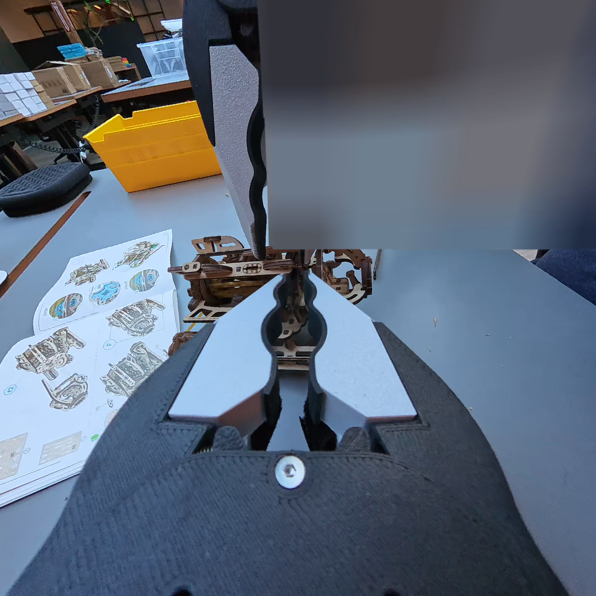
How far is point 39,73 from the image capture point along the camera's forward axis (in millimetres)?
2944

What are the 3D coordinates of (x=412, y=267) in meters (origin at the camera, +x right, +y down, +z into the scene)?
(0.120, -0.033, 0.263)

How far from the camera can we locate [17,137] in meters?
2.06

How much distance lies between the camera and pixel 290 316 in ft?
0.55

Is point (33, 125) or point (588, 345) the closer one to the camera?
point (588, 345)

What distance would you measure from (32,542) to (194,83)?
26.4 centimetres

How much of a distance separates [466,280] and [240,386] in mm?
250

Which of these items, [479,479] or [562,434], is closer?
[479,479]

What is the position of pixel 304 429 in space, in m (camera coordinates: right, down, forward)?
(0.004, 0.088, 0.166)

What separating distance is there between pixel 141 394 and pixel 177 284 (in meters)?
0.24

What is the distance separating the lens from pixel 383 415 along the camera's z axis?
0.06m

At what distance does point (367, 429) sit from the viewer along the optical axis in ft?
0.20

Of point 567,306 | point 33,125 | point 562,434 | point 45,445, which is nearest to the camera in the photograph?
point 562,434

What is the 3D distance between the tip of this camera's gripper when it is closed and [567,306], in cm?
23.4

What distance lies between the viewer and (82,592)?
0.122 feet

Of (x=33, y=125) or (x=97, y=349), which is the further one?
(x=33, y=125)

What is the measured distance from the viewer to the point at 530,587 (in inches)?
1.57

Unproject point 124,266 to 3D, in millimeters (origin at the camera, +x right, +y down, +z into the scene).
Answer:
(-217, -39, 312)

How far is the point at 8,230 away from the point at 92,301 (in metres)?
0.36

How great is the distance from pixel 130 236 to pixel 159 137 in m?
0.20

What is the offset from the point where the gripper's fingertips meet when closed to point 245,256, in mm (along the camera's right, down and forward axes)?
(-37, -15, 25)

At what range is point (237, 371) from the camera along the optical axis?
76mm

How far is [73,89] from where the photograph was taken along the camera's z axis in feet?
10.66

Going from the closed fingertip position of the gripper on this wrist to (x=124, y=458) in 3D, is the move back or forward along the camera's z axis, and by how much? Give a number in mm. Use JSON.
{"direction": "back", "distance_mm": 97}

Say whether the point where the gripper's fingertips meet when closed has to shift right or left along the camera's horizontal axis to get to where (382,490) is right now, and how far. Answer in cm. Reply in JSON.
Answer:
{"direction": "right", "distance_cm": 1.7}

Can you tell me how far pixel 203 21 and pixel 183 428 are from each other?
167 millimetres

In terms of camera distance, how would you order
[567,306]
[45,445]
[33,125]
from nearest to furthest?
[45,445]
[567,306]
[33,125]
